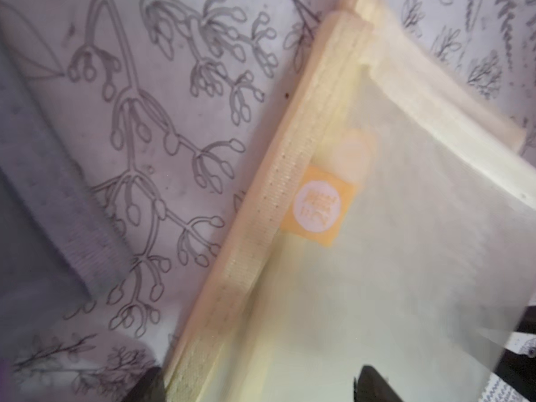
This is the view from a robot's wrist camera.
In the tool frame, what's the up-or-down component of the offset to the small orange label at 321,203 from the tool axis (cm)?
4 up
How far must you still advance to be level with the small orange label at 321,203 (cm)? Leave out the unit.
3
Would the gripper have to move left or right to meet the small orange label at 321,203?
right
